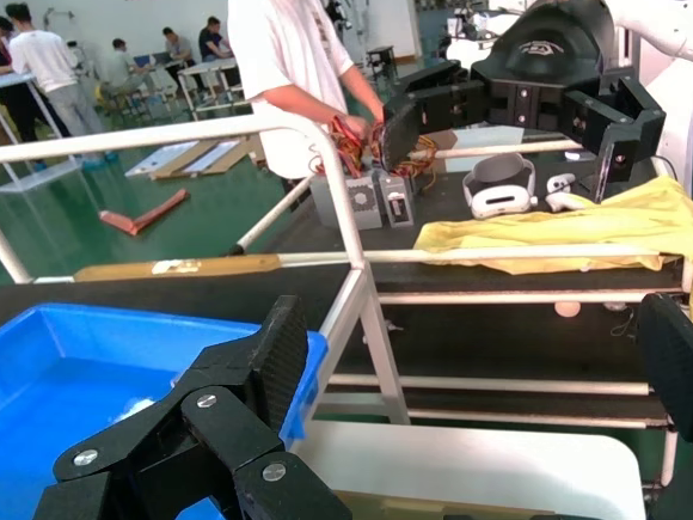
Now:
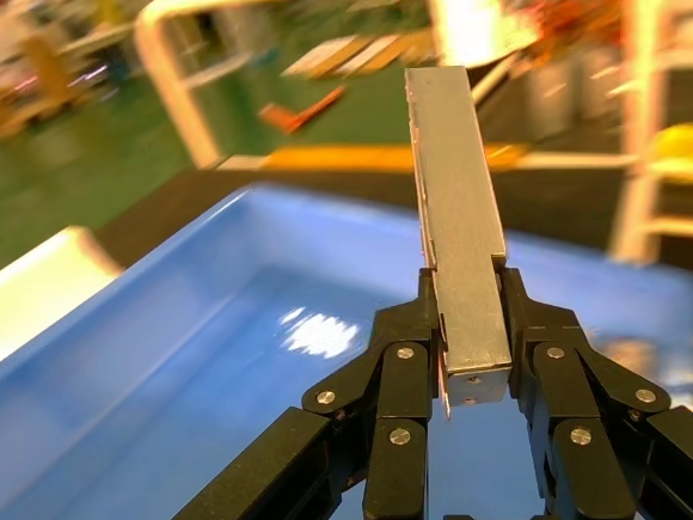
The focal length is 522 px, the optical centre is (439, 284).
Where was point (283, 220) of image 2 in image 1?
[69, 327]
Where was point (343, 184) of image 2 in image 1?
[141, 293]
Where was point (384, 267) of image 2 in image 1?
[147, 352]
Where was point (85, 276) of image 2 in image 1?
out of view
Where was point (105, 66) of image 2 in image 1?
out of view
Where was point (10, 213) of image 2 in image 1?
out of view
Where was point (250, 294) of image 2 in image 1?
[42, 384]
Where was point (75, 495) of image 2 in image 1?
out of view
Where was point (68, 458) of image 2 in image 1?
out of view
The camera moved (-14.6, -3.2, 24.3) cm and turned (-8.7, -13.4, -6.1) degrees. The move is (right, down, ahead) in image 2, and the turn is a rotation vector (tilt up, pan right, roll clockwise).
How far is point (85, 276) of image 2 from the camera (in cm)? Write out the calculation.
Match in image 1: out of view, so can't triangulate
Estimated depth ≈ 46.5 cm
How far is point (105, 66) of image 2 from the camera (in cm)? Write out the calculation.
Match in image 1: out of view, so can't triangulate
Estimated depth ≈ 495.4 cm
